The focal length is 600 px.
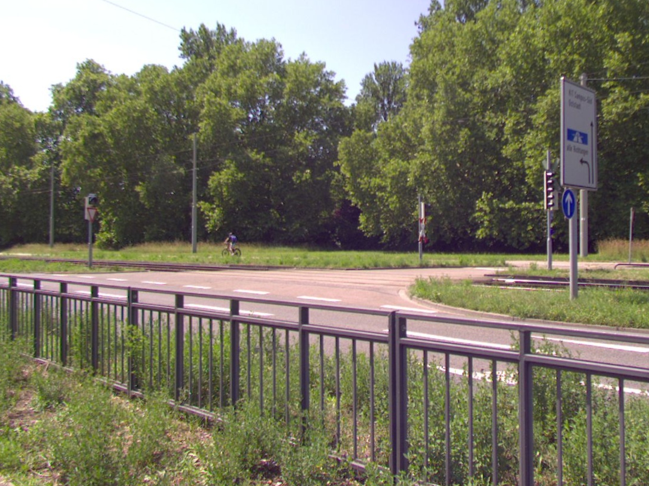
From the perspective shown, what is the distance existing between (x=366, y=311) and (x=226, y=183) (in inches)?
1910

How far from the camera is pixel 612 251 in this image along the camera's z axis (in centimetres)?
3208

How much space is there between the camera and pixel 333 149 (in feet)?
211

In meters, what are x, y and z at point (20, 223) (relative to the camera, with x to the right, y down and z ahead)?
(-40.09, -2.50, 83.02)

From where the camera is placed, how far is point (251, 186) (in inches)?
2389

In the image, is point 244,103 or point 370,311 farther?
point 244,103

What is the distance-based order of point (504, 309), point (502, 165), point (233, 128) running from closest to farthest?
point (504, 309) < point (502, 165) < point (233, 128)

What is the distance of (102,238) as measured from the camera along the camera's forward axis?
74.7 metres

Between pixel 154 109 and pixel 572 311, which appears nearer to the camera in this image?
pixel 572 311

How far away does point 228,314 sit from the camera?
1272 centimetres

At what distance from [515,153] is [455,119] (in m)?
5.43

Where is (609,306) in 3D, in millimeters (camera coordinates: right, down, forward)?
(5259, 1143, 10663)

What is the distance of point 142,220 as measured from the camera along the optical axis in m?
68.6

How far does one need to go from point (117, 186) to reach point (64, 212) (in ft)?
54.4

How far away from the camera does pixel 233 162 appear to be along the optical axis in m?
61.9

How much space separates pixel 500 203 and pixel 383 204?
977 centimetres

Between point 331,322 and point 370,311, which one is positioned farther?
point 370,311

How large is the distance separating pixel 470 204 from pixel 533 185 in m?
6.59

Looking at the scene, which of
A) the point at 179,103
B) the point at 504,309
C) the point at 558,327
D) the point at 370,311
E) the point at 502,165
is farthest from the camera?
the point at 179,103

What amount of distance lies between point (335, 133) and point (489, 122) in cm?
2830

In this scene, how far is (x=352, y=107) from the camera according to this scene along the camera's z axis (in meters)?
72.6

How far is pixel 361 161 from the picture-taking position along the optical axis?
171 ft

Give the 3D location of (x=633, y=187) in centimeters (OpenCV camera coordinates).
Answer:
(2052, -360, 3805)
